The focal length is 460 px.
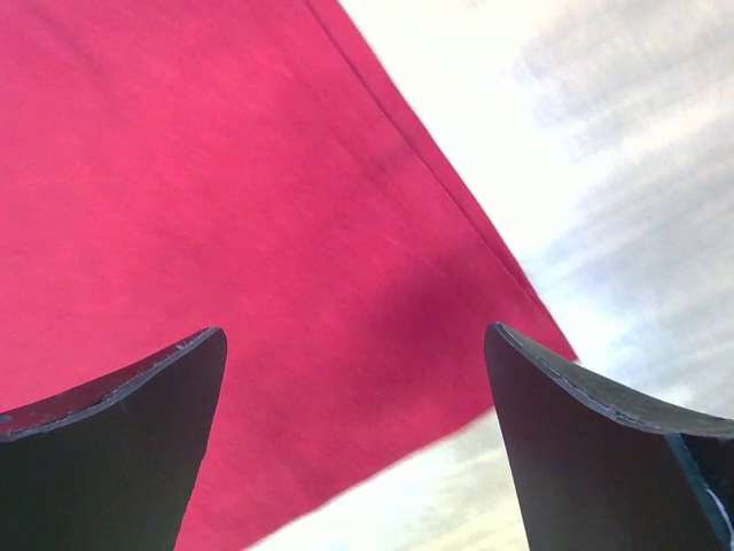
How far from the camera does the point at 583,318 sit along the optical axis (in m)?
0.209

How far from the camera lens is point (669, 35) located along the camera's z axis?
0.199 m

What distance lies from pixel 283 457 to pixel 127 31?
0.238 metres

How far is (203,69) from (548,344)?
0.722 feet

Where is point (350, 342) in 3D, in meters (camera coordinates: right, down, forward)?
(-0.009, 0.032, 0.225)

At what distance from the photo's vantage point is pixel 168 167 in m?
0.237

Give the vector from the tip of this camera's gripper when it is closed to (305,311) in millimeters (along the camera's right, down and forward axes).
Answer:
(-27, -3, 79)

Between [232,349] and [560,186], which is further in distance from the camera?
[232,349]

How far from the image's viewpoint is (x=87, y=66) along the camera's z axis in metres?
0.242

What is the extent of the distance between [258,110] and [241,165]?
29 millimetres

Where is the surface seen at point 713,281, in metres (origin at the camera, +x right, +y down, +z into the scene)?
(0.154, 0.001, 0.200)

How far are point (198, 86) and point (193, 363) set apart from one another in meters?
0.169

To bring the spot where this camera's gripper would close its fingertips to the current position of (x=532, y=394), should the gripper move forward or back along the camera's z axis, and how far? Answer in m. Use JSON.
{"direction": "back", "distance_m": 0.042}

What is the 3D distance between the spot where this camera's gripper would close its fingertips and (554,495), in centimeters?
7.5

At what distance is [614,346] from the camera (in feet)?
0.681

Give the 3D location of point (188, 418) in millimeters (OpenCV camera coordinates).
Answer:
(-48, 37, 119)

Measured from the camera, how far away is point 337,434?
0.747ft

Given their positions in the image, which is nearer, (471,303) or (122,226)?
(471,303)

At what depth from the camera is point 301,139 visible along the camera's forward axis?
225 millimetres

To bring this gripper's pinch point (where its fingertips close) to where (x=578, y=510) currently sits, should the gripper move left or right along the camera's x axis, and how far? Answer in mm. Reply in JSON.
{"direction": "right", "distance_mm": 45}

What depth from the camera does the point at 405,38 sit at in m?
0.217

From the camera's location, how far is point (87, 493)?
3.06 inches

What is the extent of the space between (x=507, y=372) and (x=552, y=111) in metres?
0.138

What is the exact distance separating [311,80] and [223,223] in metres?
0.084
